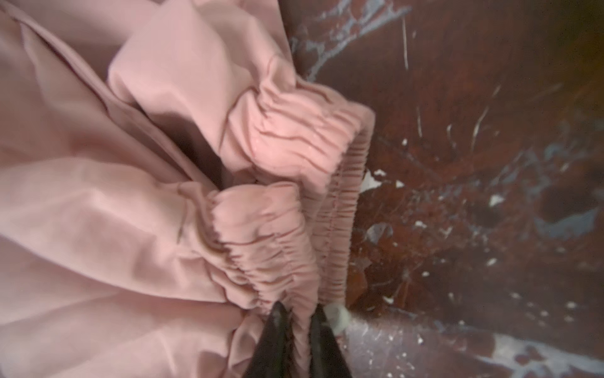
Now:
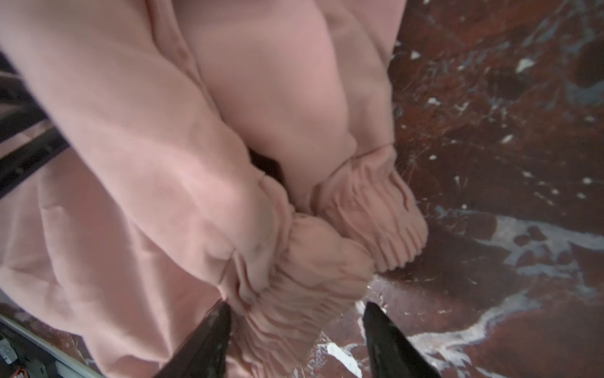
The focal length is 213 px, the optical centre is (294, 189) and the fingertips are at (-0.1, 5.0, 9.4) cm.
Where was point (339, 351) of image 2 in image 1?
out of view
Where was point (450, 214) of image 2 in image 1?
[449, 330]
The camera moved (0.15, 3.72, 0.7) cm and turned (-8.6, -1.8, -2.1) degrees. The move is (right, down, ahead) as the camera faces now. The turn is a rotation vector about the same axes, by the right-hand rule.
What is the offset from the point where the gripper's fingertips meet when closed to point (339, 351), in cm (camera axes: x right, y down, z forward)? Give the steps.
In image 1: out of view, so can't triangulate
Depth by eye ≈ 13.2 cm
Right of the camera ≈ 2.8 cm
Down from the camera ≈ 9.4 cm
From the fingertips = (right, down, depth) - fingertips = (2.8, 9.4, 13.2) - (-0.1, 5.0, 9.4) = (2.9, 4.4, 3.8) cm
Between the fingers? no
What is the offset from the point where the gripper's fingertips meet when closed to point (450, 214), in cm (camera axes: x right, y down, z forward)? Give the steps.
In image 1: (449, 330)
Lens distortion: small, but non-square pixels can throw off triangulation
Depth by eye ≈ 9.6 cm
Right of the camera = (x - centre x) · depth / focal length = (450 - 294) · 9.6 / 213 = 7.0 cm
Down from the camera = (y - centre y) · depth / focal length = (214 - 189) · 9.6 / 213 = 1.1 cm
From the fingertips = (right, down, depth) - fingertips = (7.0, 1.1, 9.6) - (-0.1, 5.0, 9.4) = (7.1, -3.9, 0.2) cm
Between the fingers? no
